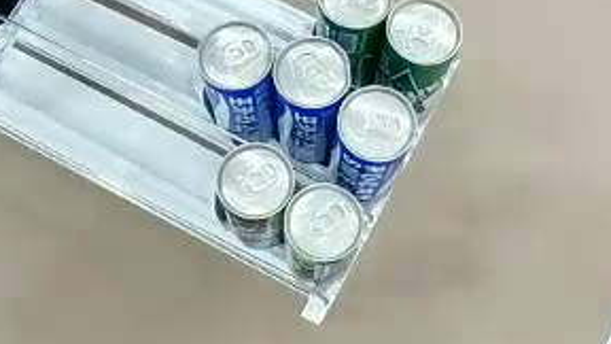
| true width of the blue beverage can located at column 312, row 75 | 39mm |
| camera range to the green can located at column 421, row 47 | 491mm |
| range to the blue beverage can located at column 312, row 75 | 492mm |
